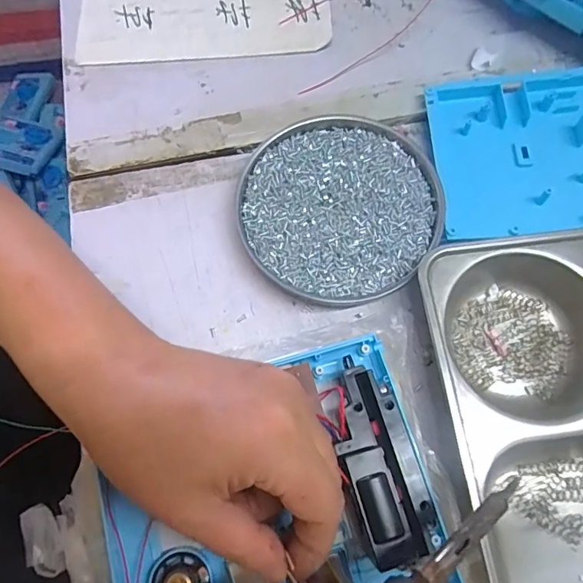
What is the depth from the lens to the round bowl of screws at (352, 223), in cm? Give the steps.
Opposite edges: (235, 207), (444, 207)
True size across the view ~ 14.4 cm
Size in pixels = 444 - 235 = 209 px
Focal length ~ 470 px
Depth = focal length * true size / size in pixels = 470 * 14.4 / 209 = 32.4 cm
